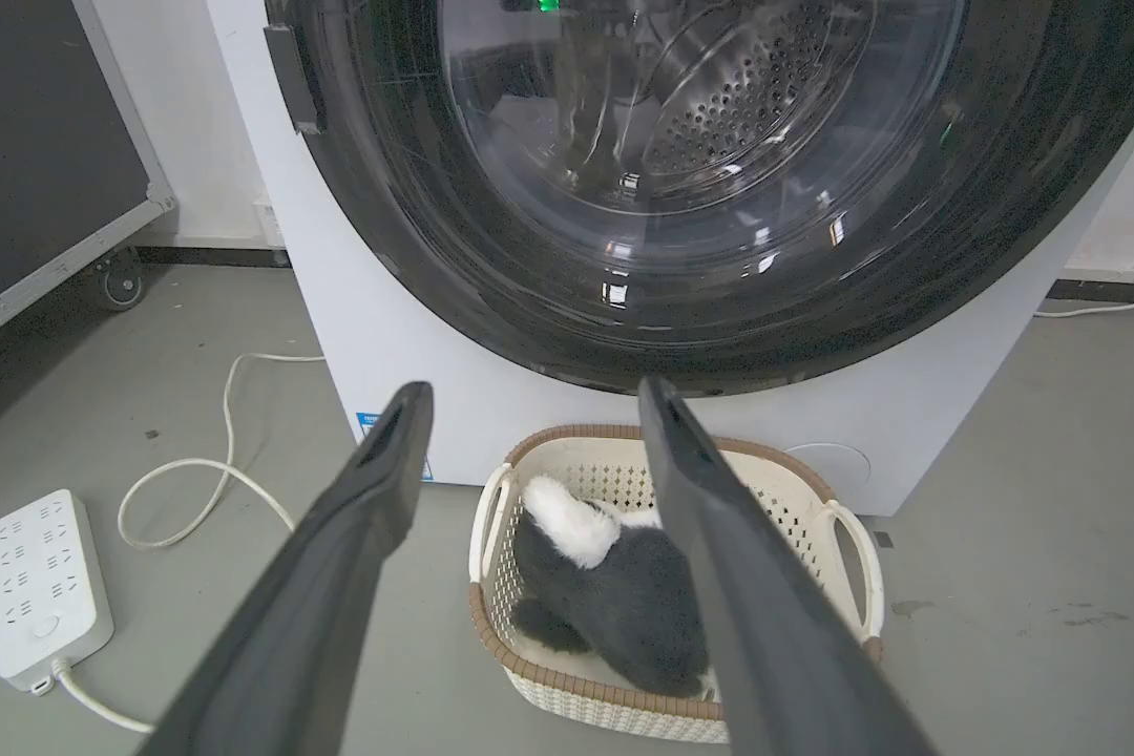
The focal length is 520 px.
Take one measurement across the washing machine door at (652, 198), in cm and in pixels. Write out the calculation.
True span ~ 46.7 cm
Endpoints: (336, 198), (1080, 198)
Span in the image = 1080 - 336 = 744 px
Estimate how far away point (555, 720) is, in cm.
45.2
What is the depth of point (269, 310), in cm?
100.1
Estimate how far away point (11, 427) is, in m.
0.776
